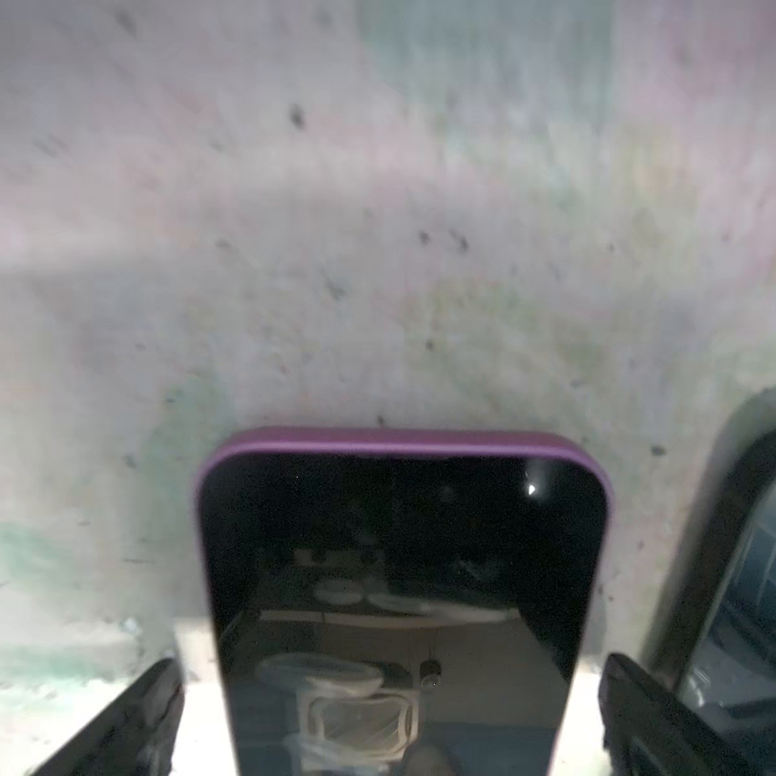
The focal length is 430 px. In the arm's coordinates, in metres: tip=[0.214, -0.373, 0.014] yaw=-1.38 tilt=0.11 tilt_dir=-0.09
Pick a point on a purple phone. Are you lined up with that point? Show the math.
Purple phone: at (401, 553)
Going straight down, the gripper lands at: (383, 676)
Offset right in the picture ≈ 0.003 m
Offset up in the picture ≈ 0.031 m
Picture right, in the arm's axes = (cos(yaw), sin(yaw)) = (cos(-1.38), sin(-1.38)) = (0.190, -0.982)
Picture up, in the arm's axes = (-sin(yaw), cos(yaw)) = (0.982, 0.190)
Move = offset right · picture right + offset up · picture up = 0.003 · (0.190, -0.982) + 0.031 · (0.982, 0.190) = (0.031, 0.003) m
New position = tip + move = (0.214, -0.373) + (0.031, 0.003) = (0.245, -0.370) m
Length of the move = √(0.031² + 0.003²) = 0.031 m
Lined up (within 0.02 m)? 0.031 ≥ 0.02, so no
